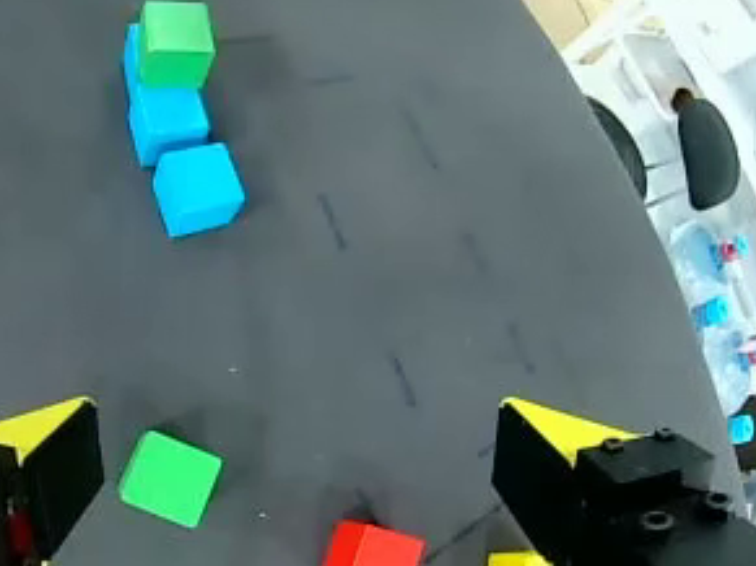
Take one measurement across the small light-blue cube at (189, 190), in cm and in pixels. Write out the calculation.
Physical span ~ 3.5 cm
Opposite edges: (159, 199), (237, 177)
Span in pixels = sqrt((237 - 159)**2 + (199 - 177)**2) = 81 px
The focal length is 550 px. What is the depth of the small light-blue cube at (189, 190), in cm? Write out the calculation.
Depth = focal length * physical span / span in pixels = 550 * 3.5 / 81 = 23.8 cm
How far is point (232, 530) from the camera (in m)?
0.20
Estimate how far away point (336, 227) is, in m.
0.29
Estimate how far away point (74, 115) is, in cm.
25.4
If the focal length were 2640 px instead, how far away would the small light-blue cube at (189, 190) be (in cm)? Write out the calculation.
Depth = focal length * physical span / span in pixels = 2640 * 3.5 / 81 = 114.1 cm
